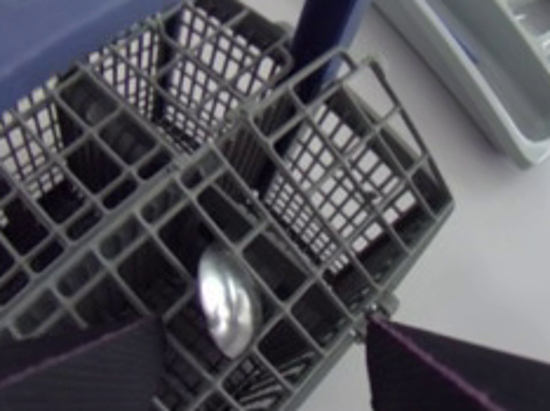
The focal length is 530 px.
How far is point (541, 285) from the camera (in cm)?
33.0
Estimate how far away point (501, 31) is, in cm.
38.8
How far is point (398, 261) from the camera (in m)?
0.172
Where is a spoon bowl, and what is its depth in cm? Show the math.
Location: (226, 299)
Endpoints: (210, 245), (246, 352)
Size in pixels = √((246 - 210)² + (352 - 245)²) = 113 px
Real size ≈ 3.1 cm
Distance from the camera = focal length × real size / size in pixels = 530 × 3.1 / 113 = 14.5 cm
